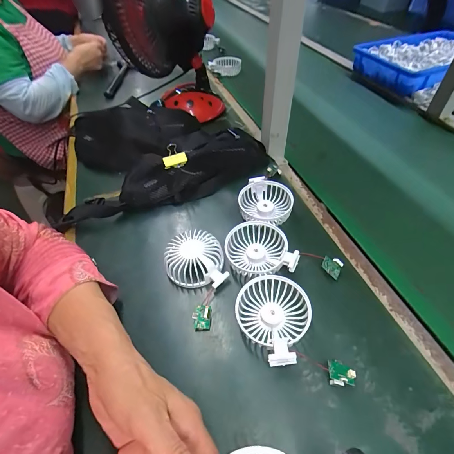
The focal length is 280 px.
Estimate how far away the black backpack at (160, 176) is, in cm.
56.4
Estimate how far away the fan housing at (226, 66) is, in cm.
87.5
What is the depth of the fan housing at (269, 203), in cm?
46.8
